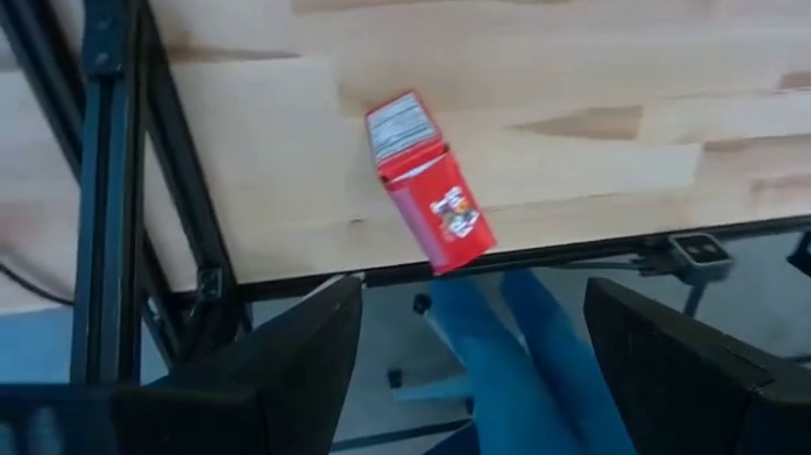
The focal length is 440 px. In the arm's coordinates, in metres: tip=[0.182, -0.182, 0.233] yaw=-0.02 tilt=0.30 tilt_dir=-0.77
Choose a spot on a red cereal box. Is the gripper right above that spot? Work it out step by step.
Red cereal box: pixel (416, 164)
Where the gripper would land: (378, 72)
Error right in the picture ≈ 0.005 m
Error up in the picture ≈ -0.020 m
Picture right, in the arm's axes = (cos(yaw), sin(yaw)) = (cos(-0.02), sin(-0.02)) = (1.000, -0.020)
Picture up, in the arm's axes = (-sin(yaw), cos(yaw)) = (0.020, 1.000)
Move = error right × picture right + error up × picture up = 0.005 × (1.000, -0.020) + (-0.020) × (0.020, 1.000) = (0.005, -0.020) m
Goal = tip + move = (0.182, -0.182) + (0.005, -0.020) = (0.187, -0.202) m
Distance to move = √(0.005² + (-0.020)²) = 0.021 m
Lined up (within 0.02 m)? 0.021 ≥ 0.02, so no
